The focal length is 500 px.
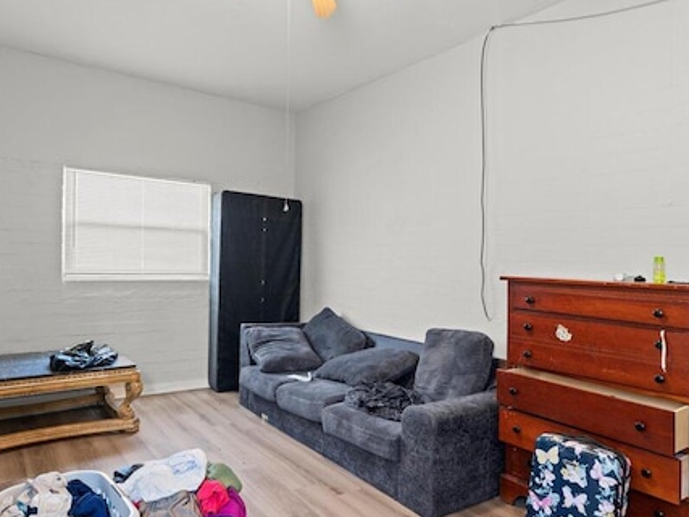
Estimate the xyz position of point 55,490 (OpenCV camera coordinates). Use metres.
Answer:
(-1.18, 0.94, 2.05)

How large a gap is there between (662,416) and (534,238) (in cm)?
133

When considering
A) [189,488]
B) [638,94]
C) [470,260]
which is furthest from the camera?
[470,260]

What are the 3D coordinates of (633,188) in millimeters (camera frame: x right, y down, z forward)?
(1566, -389, 2842)

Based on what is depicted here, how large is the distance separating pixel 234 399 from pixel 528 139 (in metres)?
3.28

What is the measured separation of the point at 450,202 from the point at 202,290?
2.61m

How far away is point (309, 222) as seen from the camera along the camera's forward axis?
5425 millimetres

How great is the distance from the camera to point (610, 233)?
2.94 m

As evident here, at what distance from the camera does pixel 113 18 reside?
10.9 feet

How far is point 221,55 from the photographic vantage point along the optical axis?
13.1 feet

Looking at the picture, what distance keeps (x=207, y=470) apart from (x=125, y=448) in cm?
138

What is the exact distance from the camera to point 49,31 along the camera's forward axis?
3.53 m

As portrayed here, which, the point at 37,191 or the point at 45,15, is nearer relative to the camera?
the point at 45,15

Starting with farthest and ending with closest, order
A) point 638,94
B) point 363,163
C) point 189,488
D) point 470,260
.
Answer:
point 363,163 > point 470,260 > point 638,94 > point 189,488

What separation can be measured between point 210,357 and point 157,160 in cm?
198

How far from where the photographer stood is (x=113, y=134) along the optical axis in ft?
14.4

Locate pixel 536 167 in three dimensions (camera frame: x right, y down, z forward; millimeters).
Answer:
(1224, -591, 3293)

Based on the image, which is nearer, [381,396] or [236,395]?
[381,396]

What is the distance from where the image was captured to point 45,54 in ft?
13.0

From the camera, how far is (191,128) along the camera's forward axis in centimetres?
486

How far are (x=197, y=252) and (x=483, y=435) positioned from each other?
128 inches

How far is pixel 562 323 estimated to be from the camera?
264 cm

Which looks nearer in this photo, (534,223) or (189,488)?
(189,488)
